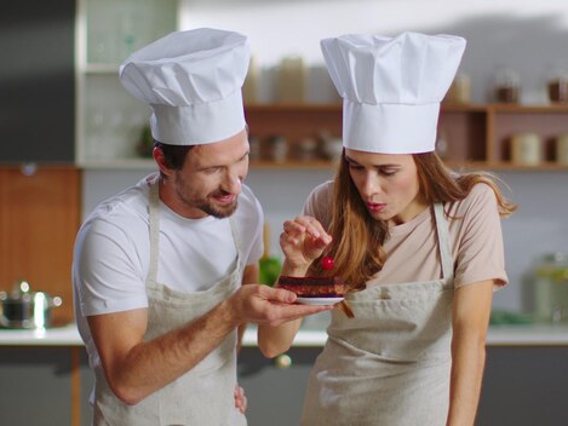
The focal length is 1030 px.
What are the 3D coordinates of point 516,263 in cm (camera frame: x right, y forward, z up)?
(101, 447, -22)

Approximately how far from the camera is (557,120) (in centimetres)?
442

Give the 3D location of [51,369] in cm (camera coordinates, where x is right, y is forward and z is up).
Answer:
(-86, 381, -58)

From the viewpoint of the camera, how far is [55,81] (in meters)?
4.09

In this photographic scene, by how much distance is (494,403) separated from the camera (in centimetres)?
380

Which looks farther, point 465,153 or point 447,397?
point 465,153

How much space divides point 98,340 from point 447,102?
252 centimetres

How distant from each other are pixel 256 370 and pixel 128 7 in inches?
64.6

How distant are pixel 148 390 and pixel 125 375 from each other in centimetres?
6

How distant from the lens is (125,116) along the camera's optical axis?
14.1ft

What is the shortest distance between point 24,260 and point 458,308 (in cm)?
276

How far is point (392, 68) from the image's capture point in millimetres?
2092

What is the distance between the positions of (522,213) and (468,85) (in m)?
0.62

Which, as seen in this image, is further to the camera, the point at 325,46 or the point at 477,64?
the point at 477,64

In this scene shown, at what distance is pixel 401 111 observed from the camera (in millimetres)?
2159

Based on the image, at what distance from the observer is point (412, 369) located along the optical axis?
2.24 metres

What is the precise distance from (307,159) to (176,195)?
7.05 ft

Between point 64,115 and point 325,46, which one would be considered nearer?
point 325,46

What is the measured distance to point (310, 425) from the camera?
2328 millimetres

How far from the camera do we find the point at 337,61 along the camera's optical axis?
2.16 metres

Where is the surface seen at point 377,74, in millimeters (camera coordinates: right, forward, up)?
(191, 2104, 284)
